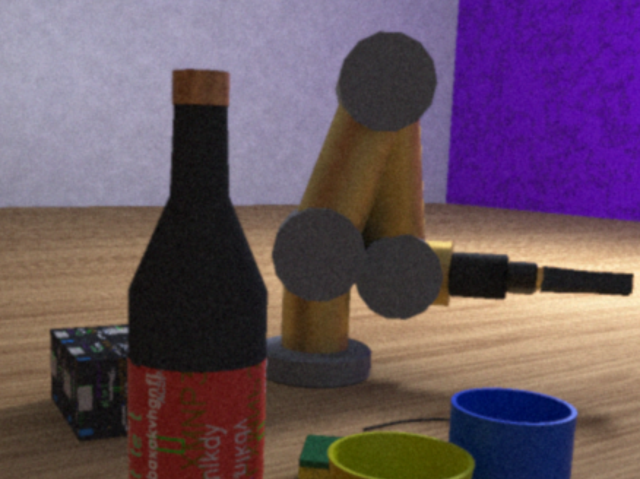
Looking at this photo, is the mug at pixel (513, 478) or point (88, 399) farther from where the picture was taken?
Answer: point (88, 399)
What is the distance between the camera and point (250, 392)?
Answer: approx. 42.6 centimeters
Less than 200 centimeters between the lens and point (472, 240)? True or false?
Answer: false
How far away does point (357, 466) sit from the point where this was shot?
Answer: approx. 53.4 centimeters
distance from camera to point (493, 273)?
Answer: approx. 98.4 centimeters
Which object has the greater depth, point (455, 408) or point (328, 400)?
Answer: point (328, 400)
